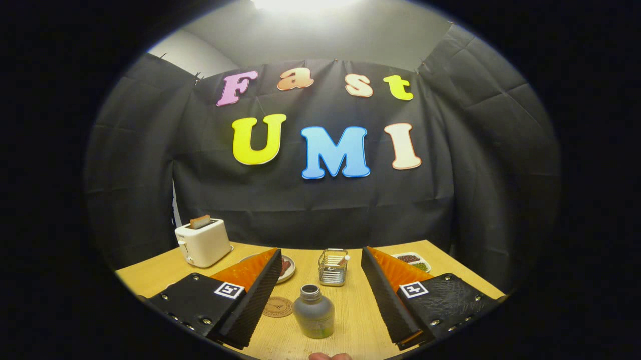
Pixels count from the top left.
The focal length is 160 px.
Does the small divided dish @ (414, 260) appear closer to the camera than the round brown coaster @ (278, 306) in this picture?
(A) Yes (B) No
(B)
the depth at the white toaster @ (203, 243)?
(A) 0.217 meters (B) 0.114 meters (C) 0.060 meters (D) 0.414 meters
(D)
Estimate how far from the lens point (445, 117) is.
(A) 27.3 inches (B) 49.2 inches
(A)
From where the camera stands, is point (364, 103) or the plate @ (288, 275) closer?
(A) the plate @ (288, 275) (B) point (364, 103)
(A)
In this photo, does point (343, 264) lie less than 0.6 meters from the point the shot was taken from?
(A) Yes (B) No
(A)
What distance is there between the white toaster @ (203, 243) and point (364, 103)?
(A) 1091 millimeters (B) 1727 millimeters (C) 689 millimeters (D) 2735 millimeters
(A)
